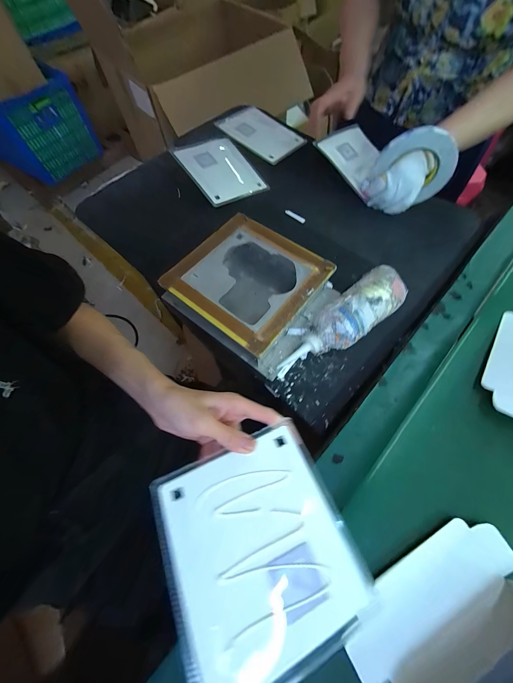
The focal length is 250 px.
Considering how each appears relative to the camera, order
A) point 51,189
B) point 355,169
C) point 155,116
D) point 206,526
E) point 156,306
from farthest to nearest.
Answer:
point 51,189 > point 156,306 > point 155,116 > point 355,169 > point 206,526

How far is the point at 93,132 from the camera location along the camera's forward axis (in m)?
1.44

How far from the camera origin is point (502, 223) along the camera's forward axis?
1.466 ft

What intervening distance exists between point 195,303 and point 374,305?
0.26 m

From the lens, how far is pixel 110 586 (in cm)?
38.8

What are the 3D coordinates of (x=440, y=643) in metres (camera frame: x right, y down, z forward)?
(0.184, 0.301, 0.261)

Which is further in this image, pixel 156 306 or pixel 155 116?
pixel 156 306

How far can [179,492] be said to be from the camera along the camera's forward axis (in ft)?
0.84

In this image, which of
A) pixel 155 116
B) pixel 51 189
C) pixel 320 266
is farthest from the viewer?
pixel 51 189

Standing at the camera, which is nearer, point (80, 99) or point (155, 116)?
point (155, 116)

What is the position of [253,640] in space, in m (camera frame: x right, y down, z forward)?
(-0.002, 0.231, 0.203)

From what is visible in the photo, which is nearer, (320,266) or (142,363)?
(142,363)

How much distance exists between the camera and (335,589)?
0.722ft

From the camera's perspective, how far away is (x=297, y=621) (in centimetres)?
21.0

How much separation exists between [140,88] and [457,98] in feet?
2.40

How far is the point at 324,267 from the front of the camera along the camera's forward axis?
400mm

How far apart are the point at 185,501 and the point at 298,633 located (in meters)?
0.14

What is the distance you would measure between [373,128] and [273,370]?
645 mm

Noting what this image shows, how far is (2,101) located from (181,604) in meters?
1.87

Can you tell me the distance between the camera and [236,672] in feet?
0.63

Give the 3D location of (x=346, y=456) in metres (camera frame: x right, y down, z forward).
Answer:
(0.117, 0.147, 0.330)

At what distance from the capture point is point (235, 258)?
50.2 centimetres

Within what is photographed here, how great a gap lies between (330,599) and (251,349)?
0.835 ft
